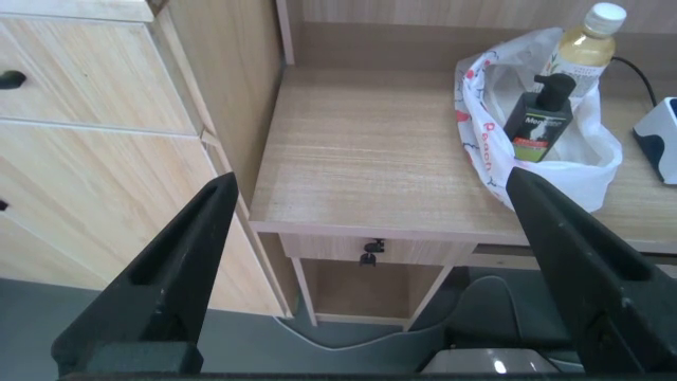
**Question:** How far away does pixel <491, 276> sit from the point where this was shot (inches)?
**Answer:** 44.9 in

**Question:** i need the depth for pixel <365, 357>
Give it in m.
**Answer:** 1.013 m

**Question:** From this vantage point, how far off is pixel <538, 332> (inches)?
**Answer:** 40.8 in

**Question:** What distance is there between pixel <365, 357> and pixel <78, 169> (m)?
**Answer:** 0.843 m

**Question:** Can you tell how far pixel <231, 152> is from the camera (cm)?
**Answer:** 45.9 cm

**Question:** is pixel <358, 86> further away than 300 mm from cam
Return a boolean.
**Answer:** true

